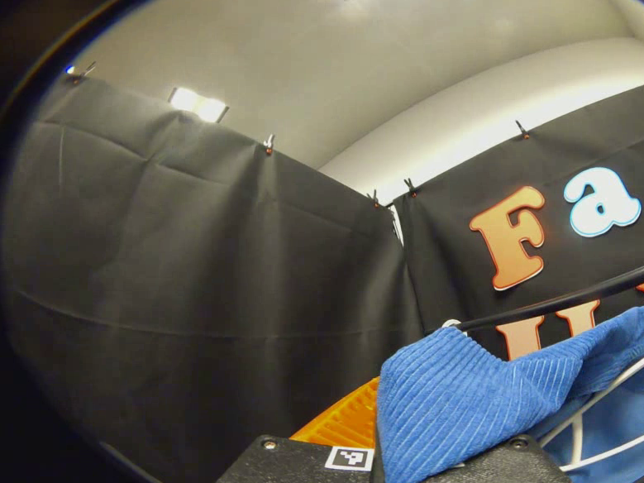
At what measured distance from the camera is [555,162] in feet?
1.803

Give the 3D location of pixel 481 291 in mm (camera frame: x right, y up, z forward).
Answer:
(475, -176, 679)

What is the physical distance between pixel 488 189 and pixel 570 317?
54.6 centimetres

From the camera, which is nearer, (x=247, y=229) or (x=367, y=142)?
(x=247, y=229)

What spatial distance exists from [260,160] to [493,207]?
77.9 centimetres

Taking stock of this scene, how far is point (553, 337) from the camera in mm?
459

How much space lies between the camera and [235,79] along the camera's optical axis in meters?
1.657

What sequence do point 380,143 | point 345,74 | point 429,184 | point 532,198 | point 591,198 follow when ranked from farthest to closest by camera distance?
point 380,143, point 345,74, point 429,184, point 532,198, point 591,198

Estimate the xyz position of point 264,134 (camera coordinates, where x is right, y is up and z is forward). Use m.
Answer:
(-0.585, 1.099, 2.242)

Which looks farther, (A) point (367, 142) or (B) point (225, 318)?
(A) point (367, 142)

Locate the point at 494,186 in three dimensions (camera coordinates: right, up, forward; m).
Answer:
(0.565, 0.219, 0.728)

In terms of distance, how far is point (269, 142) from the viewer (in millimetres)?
910

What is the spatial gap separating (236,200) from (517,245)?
812 millimetres

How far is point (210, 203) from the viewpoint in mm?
637

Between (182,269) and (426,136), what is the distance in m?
1.954

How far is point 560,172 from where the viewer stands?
529mm

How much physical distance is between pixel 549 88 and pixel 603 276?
1.563 metres

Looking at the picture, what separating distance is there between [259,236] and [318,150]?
2139 millimetres

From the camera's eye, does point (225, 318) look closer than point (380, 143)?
Yes

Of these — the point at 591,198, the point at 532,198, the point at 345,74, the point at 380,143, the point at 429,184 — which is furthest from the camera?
the point at 380,143

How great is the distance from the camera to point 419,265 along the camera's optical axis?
2.950 feet

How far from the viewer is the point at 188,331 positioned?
0.451 metres

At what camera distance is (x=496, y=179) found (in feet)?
2.391
